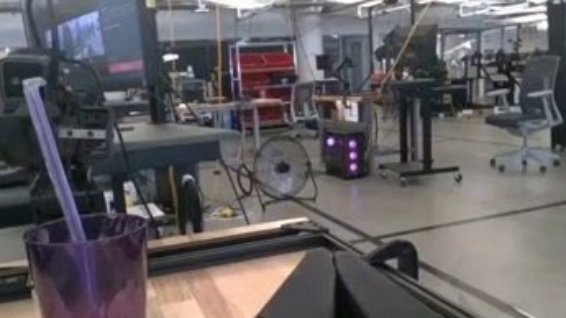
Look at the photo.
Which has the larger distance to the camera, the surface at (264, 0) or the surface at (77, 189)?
The surface at (264, 0), I'd say.
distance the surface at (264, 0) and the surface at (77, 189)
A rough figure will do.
Just about 556 cm.
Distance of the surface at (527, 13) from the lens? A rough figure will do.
The surface at (527, 13) sits about 635 cm away.
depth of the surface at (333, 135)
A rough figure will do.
Its depth is about 521 cm.
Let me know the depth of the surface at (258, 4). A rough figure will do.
Maybe 594 cm.
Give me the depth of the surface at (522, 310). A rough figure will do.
Around 232 cm.
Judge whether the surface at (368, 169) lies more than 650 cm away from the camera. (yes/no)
no
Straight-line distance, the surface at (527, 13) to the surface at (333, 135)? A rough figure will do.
They're about 305 cm apart.
